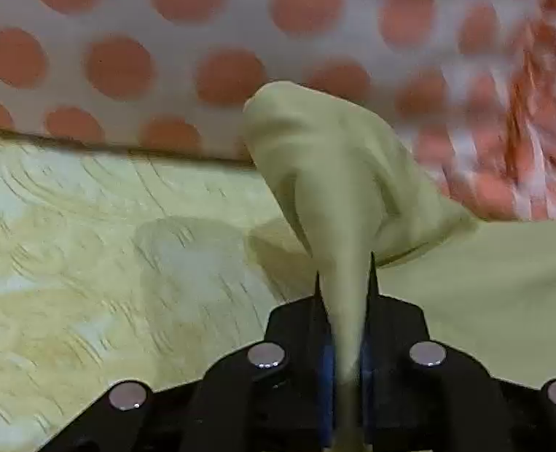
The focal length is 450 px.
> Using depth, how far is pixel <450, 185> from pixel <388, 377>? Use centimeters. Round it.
17
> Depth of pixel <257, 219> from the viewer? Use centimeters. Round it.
20
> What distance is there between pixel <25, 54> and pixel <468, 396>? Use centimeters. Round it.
18
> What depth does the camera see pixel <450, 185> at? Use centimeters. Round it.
23
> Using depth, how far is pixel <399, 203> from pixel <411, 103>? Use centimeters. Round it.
8
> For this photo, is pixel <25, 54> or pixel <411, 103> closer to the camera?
pixel <25, 54>
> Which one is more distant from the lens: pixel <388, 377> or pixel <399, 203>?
pixel <399, 203>
